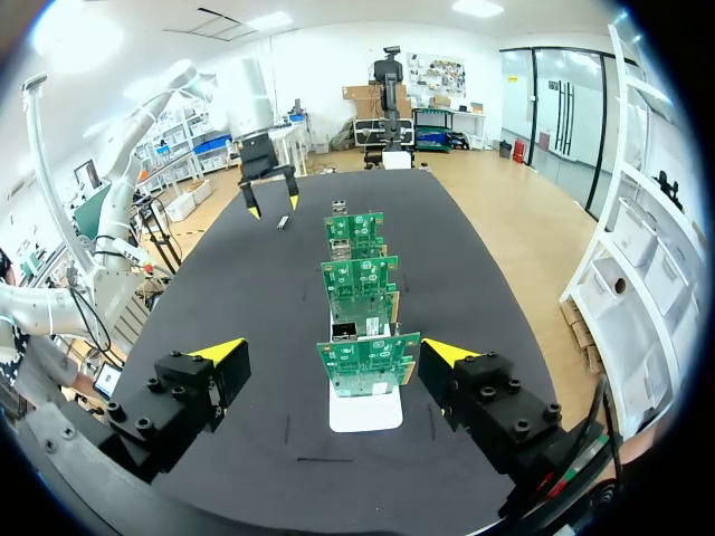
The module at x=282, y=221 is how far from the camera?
0.543 m
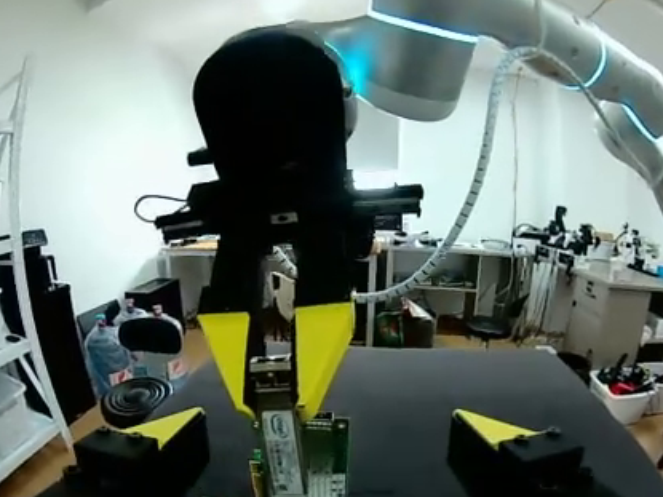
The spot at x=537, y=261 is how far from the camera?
2.155 m
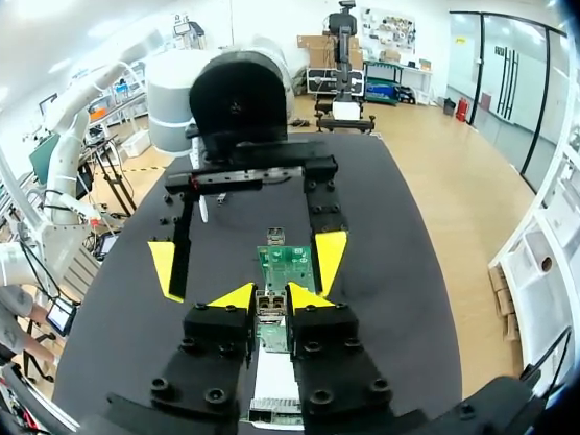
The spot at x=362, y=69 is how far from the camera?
2.510 m
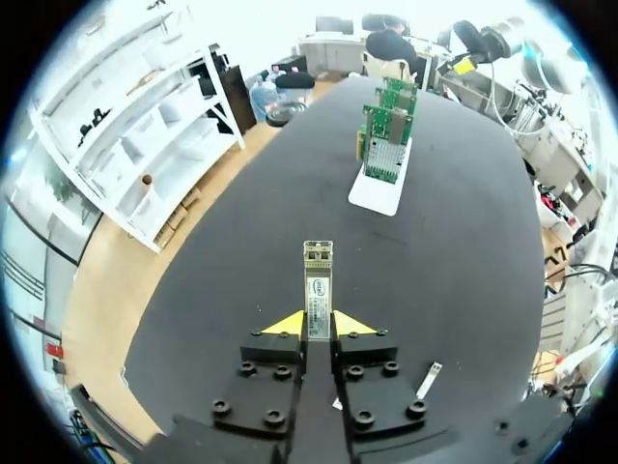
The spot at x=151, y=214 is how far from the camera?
1.041 m
